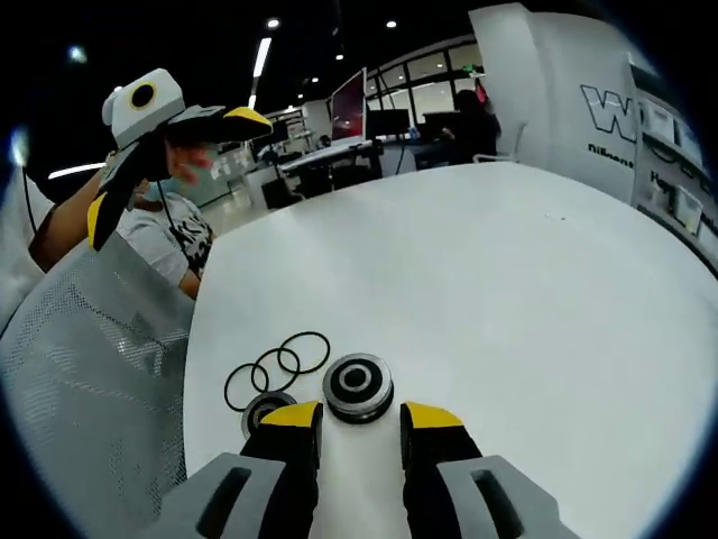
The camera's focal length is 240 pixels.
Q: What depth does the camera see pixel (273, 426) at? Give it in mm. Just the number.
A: 79
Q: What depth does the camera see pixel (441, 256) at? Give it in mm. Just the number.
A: 251
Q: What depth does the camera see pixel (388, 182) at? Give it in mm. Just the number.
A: 553
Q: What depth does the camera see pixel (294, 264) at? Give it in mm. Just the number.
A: 295
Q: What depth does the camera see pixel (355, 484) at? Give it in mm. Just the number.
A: 95
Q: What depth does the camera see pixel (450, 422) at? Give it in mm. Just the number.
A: 80
